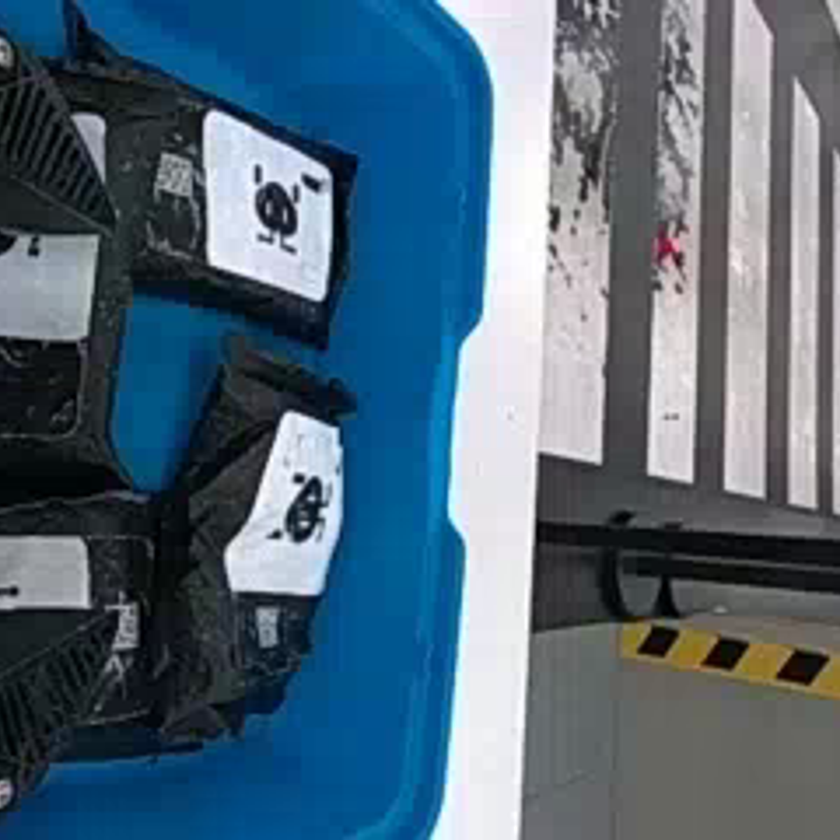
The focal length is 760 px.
**Tell which is farther away: the wrinkled black plastic packet at <253, 509> or the bin.**
The bin.

**Estimate the physical length of the wrinkled black plastic packet at <253, 509> from the picture.**
13.3 centimeters.

